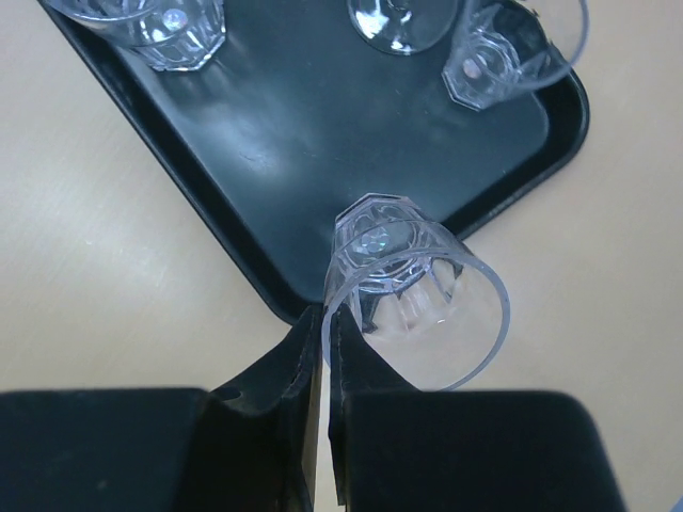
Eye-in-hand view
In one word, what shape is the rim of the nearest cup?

Round

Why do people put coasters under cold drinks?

Coasters catch the moisture that forms on the outside, so it doesn't mark the table.

Say the depth of the black tray at pixel (278, 117). Tell me briefly.

Its depth is about 278mm.

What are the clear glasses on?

A dark tray.

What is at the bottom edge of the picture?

It is the robot's or hand-held device's dark two-fingered gripper.

Please tell me the depth of the point at (245, 338) as seen from the camera. Tell me briefly.

It's 290mm away.

